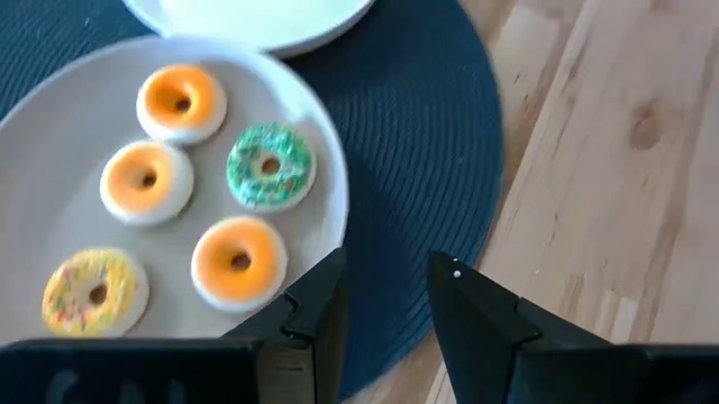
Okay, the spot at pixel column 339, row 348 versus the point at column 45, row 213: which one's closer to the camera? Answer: spot at pixel column 339, row 348
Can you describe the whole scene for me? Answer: Five small toy-like donuts sit on a pale plate, with part of another pale dish beside it. Both rest on a dark blue round mat on a light wooden surface. Two black gripper fingers reach in from the bottom of the view.
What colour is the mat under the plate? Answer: The mat is dark blue.
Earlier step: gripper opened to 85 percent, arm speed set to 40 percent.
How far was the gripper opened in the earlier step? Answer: The gripper was opened to 85 percent.
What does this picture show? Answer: It shows a black gripper over a table with a plate of small decorated donuts on a round mat.
